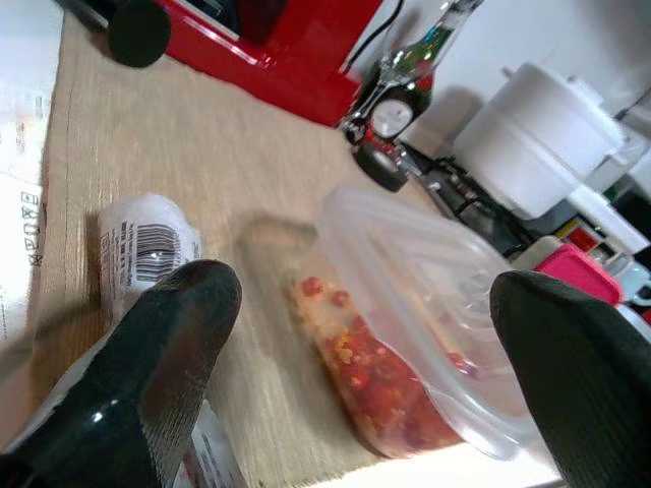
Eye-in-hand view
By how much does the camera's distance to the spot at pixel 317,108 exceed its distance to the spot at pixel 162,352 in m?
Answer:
about 0.366 m
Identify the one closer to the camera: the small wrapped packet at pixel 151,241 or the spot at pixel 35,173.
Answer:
the small wrapped packet at pixel 151,241
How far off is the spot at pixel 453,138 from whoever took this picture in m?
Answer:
about 0.800 m
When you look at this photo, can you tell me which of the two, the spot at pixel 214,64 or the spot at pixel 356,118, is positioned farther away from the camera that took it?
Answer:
the spot at pixel 356,118
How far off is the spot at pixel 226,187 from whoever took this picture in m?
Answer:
about 0.249 m
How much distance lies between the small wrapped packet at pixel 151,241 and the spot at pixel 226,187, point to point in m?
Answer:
about 0.112 m
